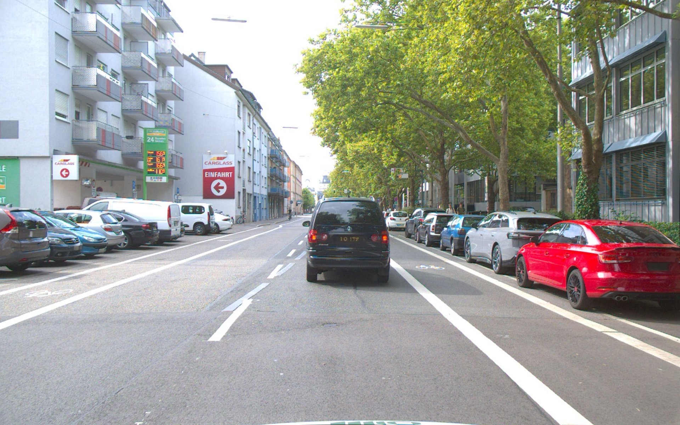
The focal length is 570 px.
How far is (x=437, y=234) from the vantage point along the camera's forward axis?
967 inches

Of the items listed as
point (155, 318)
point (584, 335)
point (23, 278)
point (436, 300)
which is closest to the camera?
point (584, 335)

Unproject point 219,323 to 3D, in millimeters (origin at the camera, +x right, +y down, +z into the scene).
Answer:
(-1641, 1411, 7404)

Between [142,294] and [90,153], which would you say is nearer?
[142,294]

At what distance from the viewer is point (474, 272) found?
14.3 m

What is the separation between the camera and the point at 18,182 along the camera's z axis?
28903mm

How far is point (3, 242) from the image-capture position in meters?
13.3

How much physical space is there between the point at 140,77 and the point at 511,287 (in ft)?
118

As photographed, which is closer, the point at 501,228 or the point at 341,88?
the point at 501,228

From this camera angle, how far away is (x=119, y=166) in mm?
36943

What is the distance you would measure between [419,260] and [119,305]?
10080 mm

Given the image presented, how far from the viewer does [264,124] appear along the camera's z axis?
247 feet

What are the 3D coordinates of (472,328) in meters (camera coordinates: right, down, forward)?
(1.65, 1.48, 7.43)

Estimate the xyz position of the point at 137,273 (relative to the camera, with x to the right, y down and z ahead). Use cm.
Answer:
(-497, 147, 1366)

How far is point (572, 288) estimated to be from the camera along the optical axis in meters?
9.69

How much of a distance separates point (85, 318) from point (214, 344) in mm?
2598

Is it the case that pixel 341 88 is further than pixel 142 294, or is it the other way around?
pixel 341 88

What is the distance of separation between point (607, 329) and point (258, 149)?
218ft

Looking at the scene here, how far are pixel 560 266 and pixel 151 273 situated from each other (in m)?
9.30

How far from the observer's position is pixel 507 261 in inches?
554

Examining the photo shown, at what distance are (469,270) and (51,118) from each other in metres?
23.8

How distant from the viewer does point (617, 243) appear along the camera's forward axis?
891 centimetres

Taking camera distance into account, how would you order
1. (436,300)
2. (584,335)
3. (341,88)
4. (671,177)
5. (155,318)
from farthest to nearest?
(341,88)
(671,177)
(436,300)
(155,318)
(584,335)
